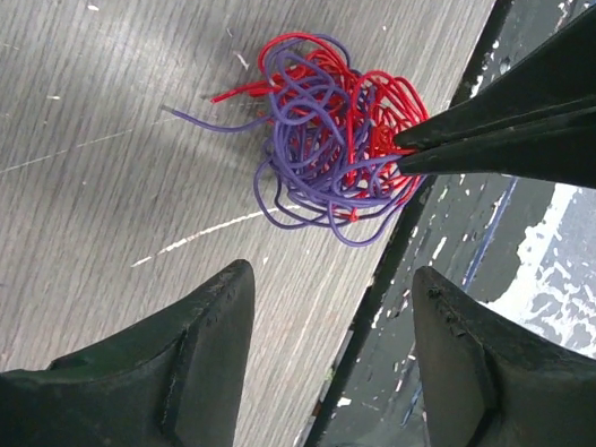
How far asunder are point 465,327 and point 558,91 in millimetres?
56

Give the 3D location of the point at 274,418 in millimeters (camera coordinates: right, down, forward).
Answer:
(-13, 111, 283)

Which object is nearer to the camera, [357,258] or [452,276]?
[357,258]

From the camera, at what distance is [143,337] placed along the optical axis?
0.092m

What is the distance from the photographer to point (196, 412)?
92mm

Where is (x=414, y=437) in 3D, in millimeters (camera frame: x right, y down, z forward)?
(82, 151, 341)

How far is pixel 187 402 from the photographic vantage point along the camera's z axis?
86mm

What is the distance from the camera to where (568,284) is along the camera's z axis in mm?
366

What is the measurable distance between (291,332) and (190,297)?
0.512 ft

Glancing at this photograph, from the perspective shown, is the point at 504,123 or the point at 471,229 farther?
the point at 471,229

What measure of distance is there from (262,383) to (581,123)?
21.7 centimetres

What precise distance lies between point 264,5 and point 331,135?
0.070 m

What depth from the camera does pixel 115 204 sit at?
20.4 centimetres

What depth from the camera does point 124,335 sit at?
0.094 m

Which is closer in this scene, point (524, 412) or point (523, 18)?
point (524, 412)

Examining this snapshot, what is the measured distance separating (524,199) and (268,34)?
202 mm

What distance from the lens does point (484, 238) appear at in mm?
307

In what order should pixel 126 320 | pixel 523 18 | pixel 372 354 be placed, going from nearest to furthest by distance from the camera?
pixel 126 320
pixel 523 18
pixel 372 354

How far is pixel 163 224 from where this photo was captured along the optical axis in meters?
0.216

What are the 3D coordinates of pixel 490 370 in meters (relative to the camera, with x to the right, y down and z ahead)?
(0.029, 0.022, 0.071)

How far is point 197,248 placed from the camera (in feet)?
0.743

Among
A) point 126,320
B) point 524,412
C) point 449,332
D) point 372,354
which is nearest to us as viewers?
point 524,412
